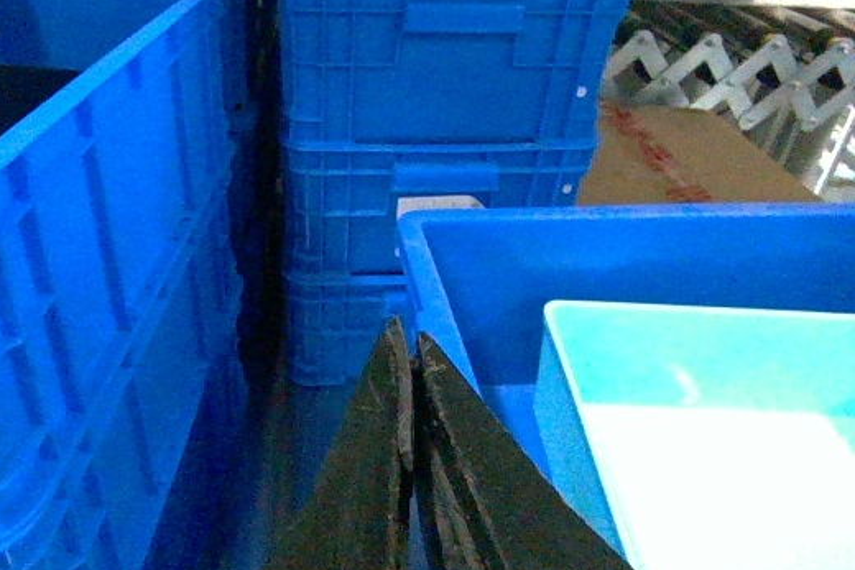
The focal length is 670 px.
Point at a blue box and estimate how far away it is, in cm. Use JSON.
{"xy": [392, 59], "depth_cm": 59.8}
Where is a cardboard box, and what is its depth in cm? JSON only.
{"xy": [663, 155], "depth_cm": 94.7}
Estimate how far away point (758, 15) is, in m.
1.24
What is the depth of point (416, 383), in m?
0.09
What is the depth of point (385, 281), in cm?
72.6
